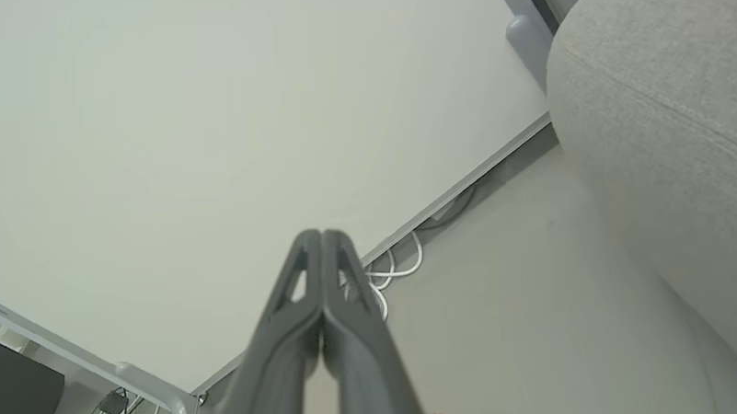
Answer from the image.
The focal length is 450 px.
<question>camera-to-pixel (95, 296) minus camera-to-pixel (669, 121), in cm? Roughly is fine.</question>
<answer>~51 cm</answer>
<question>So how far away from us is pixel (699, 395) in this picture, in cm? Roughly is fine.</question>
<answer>~45 cm</answer>
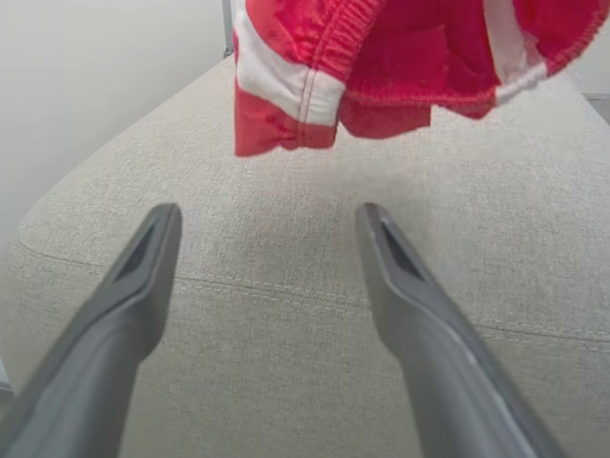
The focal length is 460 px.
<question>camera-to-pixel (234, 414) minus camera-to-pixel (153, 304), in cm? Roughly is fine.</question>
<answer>~23 cm</answer>
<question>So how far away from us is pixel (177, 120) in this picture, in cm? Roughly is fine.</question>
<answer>~46 cm</answer>
